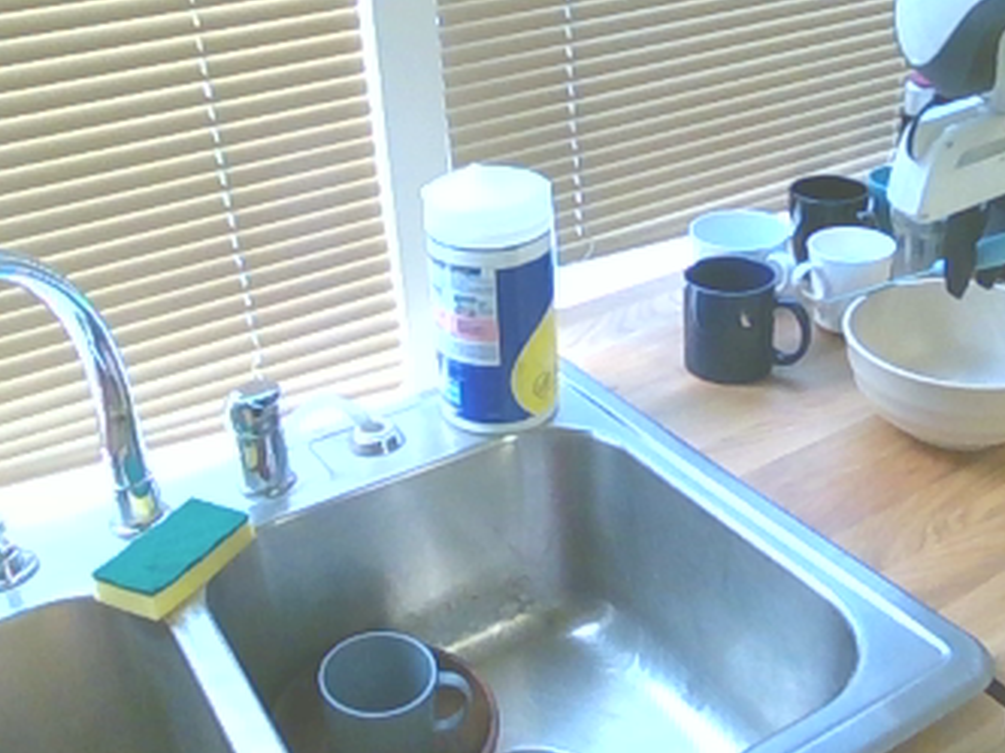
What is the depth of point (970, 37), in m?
0.68
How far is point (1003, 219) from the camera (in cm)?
91.6
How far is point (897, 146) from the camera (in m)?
0.84
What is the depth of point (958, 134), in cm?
82.5
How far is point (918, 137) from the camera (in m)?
0.83
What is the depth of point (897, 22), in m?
0.73
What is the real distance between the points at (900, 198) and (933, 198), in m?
0.02
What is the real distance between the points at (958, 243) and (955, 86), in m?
0.24
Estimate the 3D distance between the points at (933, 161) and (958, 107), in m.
0.04
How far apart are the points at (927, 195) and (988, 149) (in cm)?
5.9
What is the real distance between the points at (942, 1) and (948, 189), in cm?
19.9
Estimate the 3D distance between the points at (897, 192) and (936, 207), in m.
0.03
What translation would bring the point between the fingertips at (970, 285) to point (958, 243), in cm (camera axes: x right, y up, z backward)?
-2.3, 3.3, 3.6
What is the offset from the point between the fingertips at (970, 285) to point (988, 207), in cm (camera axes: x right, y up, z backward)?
-0.9, 6.0, 6.1
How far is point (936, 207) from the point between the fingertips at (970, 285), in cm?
13.4
